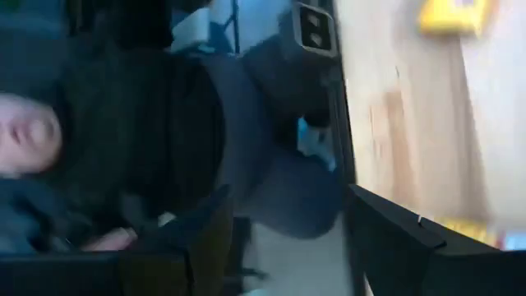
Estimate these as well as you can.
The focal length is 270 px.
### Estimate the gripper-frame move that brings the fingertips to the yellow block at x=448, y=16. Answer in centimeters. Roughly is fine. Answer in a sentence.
In the tool frame, the yellow block at x=448, y=16 is offset from the fingertips by 10cm right, 7cm up and 9cm forward.

